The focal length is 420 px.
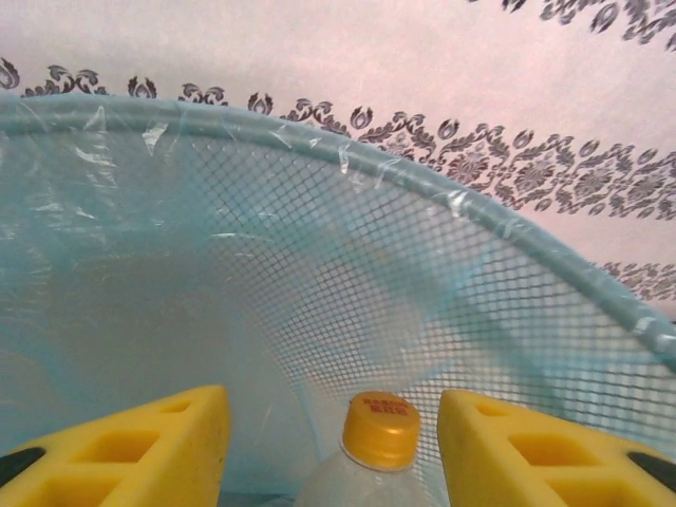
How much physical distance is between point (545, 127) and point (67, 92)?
0.28 meters

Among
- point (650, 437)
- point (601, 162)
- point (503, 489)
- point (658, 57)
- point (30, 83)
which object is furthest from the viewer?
point (601, 162)

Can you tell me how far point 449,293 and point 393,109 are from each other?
0.15 metres

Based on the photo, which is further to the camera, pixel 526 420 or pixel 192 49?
pixel 192 49

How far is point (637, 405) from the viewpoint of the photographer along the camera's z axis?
0.366 feet

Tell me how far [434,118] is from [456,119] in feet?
0.05

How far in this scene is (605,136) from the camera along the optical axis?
296mm

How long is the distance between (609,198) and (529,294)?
296mm

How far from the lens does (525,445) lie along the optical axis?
7.1 cm

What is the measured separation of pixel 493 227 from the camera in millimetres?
120

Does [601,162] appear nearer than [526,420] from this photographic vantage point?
No

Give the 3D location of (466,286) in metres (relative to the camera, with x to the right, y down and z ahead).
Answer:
(0.043, 0.009, 0.132)

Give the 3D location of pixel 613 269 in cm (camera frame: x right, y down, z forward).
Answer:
(30.6, 1.4, 44.7)

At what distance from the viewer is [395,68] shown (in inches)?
8.92

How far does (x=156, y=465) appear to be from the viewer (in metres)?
0.06

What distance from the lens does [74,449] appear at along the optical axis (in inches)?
2.53

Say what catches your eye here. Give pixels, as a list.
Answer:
- orange cap (380,426)

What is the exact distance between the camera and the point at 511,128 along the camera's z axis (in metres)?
0.27
